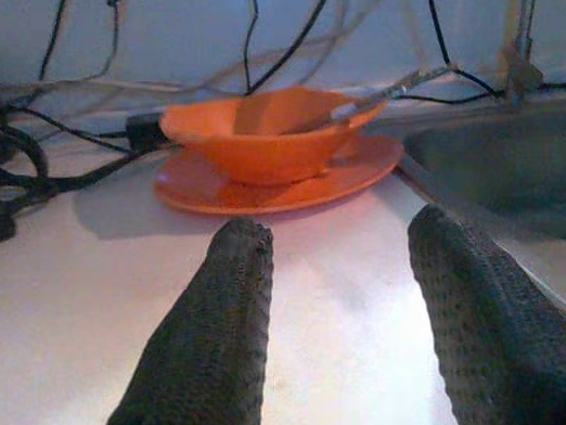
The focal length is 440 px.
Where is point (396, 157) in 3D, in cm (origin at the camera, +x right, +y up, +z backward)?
(10.5, 5.0, -40.4)

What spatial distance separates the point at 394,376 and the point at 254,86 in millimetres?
439

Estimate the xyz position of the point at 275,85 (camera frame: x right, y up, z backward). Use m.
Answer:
(-0.009, 0.173, -0.600)

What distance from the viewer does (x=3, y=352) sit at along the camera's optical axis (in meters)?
0.242

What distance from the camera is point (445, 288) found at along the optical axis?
0.080 metres

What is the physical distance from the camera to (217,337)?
6.4cm

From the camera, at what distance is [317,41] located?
579mm

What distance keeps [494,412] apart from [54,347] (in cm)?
23.9

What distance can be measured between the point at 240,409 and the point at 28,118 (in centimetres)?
60.7

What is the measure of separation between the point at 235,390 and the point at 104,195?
40.2cm

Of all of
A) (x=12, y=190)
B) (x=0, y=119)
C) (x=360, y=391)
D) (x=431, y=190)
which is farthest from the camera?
(x=0, y=119)

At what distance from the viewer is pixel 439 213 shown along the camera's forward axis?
3.66 inches

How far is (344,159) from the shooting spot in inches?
17.36

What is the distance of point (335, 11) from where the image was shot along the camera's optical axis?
562 millimetres

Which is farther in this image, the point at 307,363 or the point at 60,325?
the point at 60,325

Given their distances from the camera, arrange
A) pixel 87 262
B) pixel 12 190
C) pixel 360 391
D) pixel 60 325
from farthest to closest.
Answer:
pixel 12 190, pixel 87 262, pixel 60 325, pixel 360 391

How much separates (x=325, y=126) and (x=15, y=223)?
268mm

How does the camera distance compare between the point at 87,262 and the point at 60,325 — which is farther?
the point at 87,262

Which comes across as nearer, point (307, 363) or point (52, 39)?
point (307, 363)

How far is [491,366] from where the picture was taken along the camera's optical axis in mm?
62

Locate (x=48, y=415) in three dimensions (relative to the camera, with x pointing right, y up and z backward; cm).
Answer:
(-10.3, -9.0, -20.2)

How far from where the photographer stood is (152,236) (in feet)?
1.127
